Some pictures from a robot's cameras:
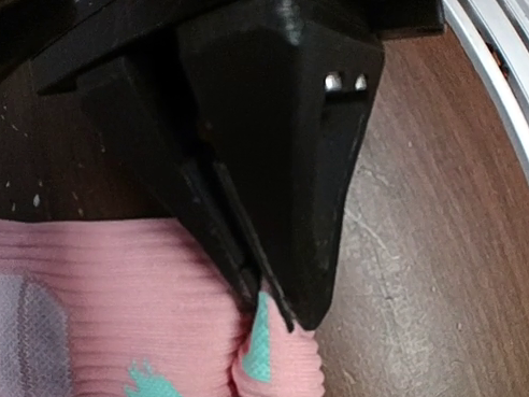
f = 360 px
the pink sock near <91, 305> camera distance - 9.8 centimetres
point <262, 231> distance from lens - 7.1 centimetres
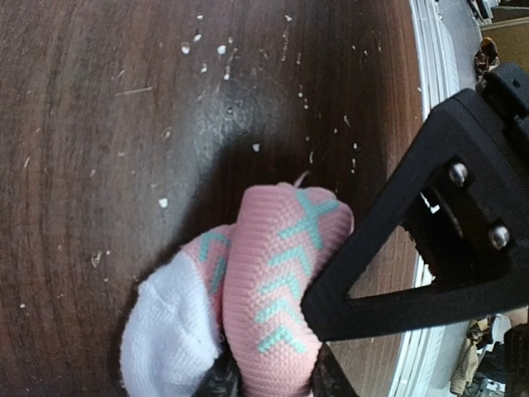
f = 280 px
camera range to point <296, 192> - 8.6 centimetres
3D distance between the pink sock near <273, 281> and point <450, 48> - 39.1 centimetres
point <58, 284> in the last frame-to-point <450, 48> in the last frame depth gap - 21.6 centimetres
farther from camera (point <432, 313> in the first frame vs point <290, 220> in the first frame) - Point <432, 313> in the first frame
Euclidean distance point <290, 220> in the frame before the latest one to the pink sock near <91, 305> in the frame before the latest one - 7.1 centimetres
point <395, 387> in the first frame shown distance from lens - 10.6 centimetres
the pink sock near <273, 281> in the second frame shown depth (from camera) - 7.6 centimetres
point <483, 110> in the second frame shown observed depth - 6.2 centimetres
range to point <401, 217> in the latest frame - 7.2 centimetres
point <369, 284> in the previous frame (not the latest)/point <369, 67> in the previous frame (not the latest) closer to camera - Point <369, 67> in the previous frame (not the latest)
